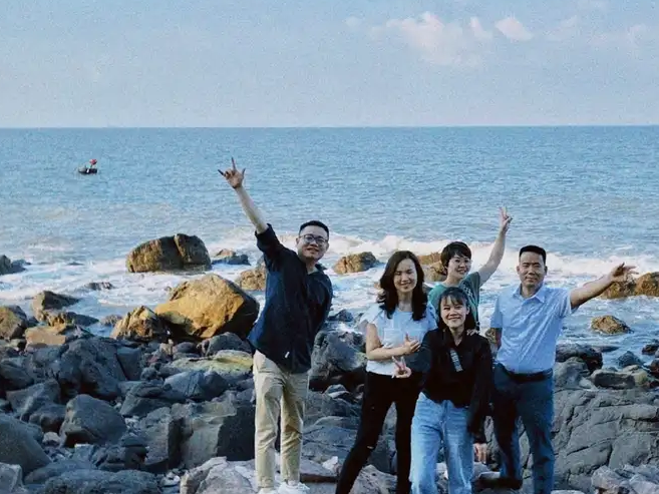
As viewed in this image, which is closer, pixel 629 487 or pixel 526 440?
pixel 629 487

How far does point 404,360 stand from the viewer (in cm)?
744

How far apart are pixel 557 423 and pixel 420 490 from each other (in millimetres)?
5942

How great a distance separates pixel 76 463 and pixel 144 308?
1272 cm

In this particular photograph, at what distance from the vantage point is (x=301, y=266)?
309 inches

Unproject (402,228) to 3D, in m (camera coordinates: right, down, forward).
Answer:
(3.81, -0.93, 50.15)

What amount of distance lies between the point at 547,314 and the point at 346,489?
2.14 m

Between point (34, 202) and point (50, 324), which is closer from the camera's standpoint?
point (50, 324)

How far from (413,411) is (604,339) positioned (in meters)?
18.8

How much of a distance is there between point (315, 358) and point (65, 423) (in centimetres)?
475

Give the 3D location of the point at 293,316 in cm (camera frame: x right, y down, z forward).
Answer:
(-27, 53, 771)

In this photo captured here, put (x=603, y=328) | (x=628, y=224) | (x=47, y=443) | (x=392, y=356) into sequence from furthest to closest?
(x=628, y=224)
(x=603, y=328)
(x=47, y=443)
(x=392, y=356)

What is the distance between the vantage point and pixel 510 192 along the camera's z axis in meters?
70.6

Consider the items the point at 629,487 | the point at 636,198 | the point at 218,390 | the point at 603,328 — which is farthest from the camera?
the point at 636,198

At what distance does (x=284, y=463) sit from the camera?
8.02 m

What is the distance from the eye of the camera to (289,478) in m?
8.01

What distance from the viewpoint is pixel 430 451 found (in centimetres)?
746

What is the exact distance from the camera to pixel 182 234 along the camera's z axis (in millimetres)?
38892

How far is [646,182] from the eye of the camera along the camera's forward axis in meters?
75.5

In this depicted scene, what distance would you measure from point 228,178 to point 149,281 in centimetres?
2844

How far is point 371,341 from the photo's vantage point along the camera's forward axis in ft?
25.1

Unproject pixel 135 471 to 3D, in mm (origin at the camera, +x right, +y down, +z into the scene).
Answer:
(-2400, 2821, 12942)

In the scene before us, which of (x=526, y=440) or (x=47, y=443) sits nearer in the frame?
(x=526, y=440)
